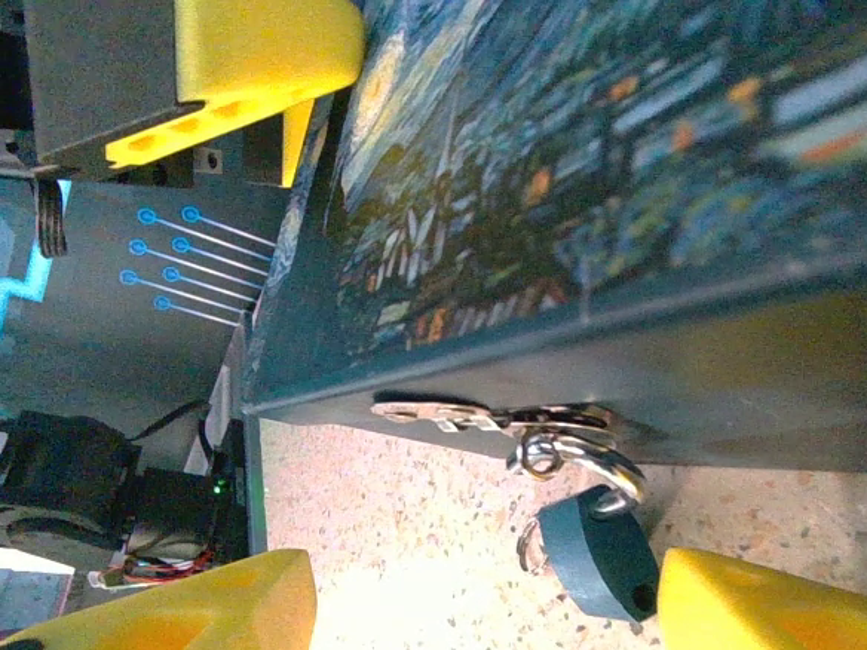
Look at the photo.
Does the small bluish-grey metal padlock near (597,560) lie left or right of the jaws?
right
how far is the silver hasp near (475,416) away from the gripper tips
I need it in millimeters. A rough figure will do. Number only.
32
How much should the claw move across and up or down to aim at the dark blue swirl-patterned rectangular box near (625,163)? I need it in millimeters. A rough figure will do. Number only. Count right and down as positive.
[9, -67]
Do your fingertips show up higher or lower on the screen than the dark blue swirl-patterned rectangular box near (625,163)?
lower
